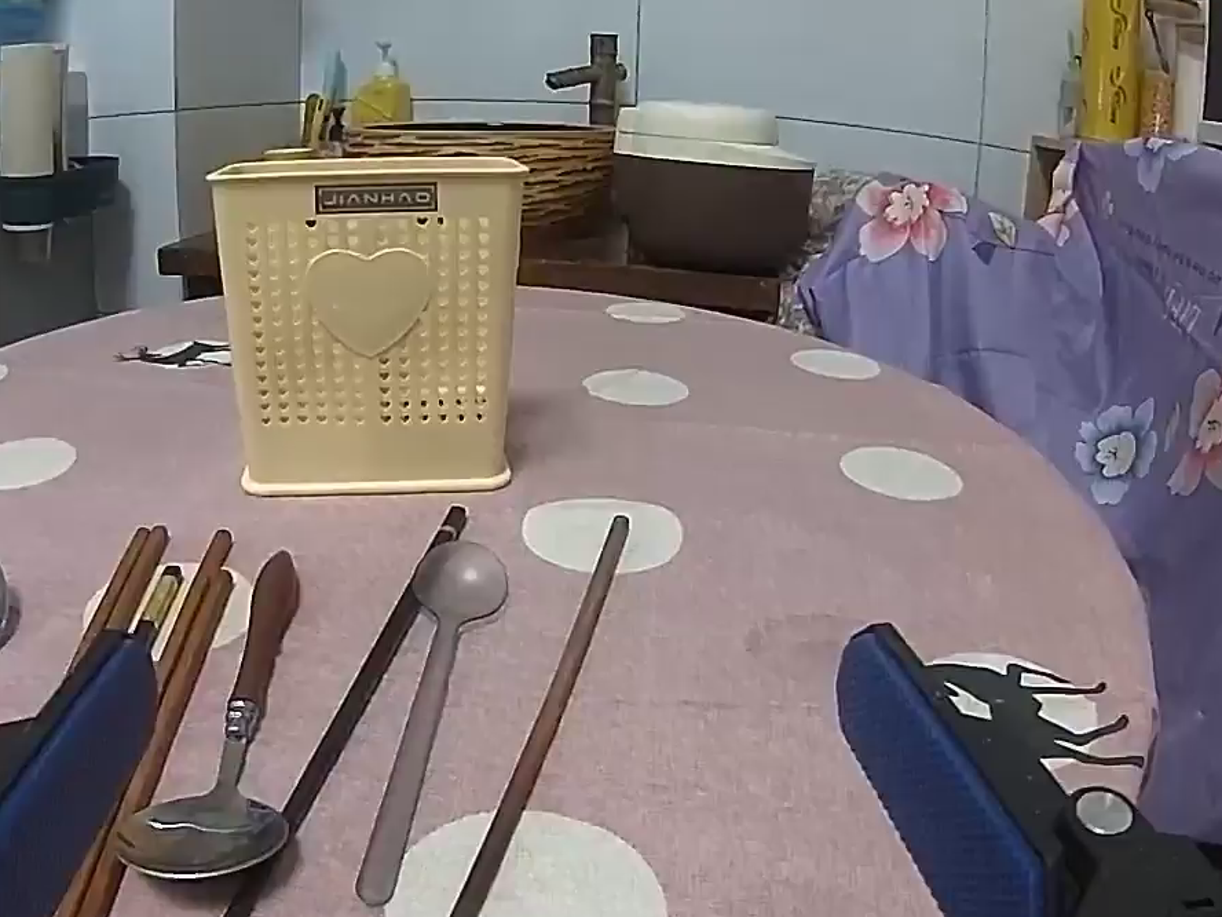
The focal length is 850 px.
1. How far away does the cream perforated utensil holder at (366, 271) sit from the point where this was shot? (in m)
0.363 m
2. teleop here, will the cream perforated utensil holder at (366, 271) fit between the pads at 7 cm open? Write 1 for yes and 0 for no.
0
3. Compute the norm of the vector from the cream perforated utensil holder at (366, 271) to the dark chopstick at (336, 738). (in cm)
20.0 cm
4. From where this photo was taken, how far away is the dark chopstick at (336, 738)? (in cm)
24.2 cm
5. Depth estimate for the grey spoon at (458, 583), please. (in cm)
31.0 cm
